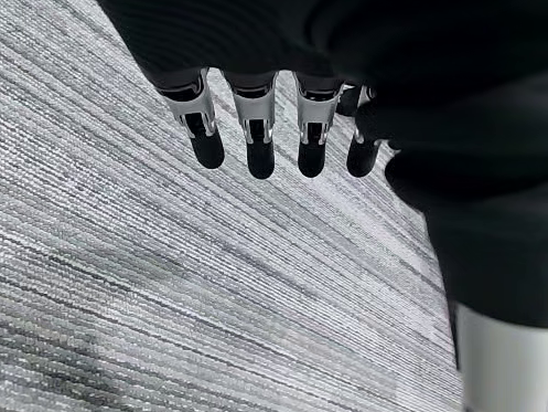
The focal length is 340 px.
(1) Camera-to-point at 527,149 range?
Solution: around 4.9 centimeters
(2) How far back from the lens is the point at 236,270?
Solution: around 34.2 centimeters
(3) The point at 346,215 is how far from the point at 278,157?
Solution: around 14.5 centimeters
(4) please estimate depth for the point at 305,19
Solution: around 6.5 centimeters
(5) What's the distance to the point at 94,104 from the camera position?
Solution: around 31.8 centimeters
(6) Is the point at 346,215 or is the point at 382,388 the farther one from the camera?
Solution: the point at 346,215
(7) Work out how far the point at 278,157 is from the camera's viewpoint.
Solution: around 48.0 centimeters
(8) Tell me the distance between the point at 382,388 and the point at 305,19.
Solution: around 45.8 centimeters
